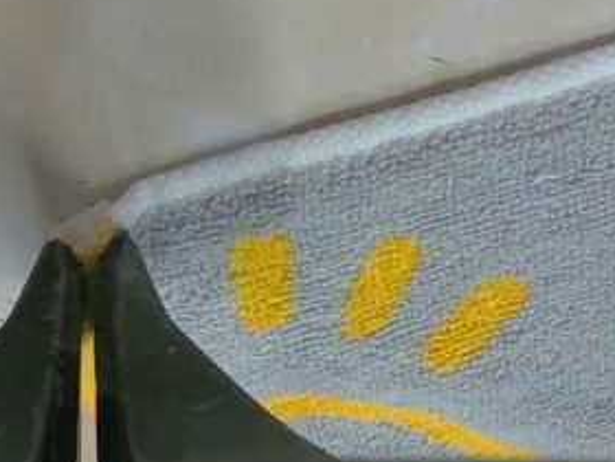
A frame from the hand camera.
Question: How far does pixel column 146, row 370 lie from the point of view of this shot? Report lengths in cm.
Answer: 9.4 cm

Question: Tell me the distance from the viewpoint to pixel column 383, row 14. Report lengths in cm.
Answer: 13.1 cm

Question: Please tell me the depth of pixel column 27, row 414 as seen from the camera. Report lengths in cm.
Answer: 8.1 cm

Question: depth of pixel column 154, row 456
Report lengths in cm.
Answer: 7.4 cm

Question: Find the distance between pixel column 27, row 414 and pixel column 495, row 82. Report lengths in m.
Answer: 0.088 m

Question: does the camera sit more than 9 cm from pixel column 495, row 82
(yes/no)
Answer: yes

